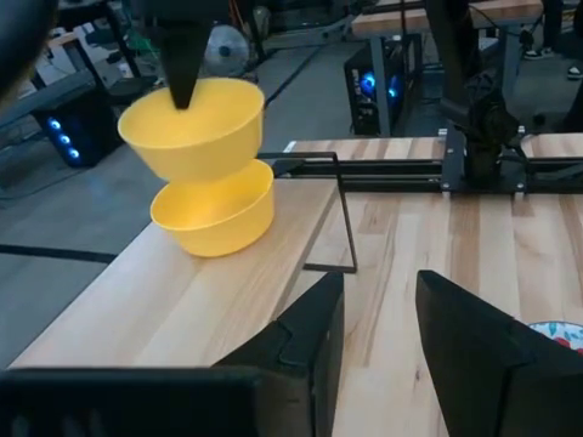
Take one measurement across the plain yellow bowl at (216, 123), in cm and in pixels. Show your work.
Actual size ≈ 11.5 cm
Edges: (119, 129), (261, 129)
Size in pixels = 261 - 119 = 142 px
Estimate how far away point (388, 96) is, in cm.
210.8
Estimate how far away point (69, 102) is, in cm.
284.0
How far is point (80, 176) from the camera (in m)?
2.935
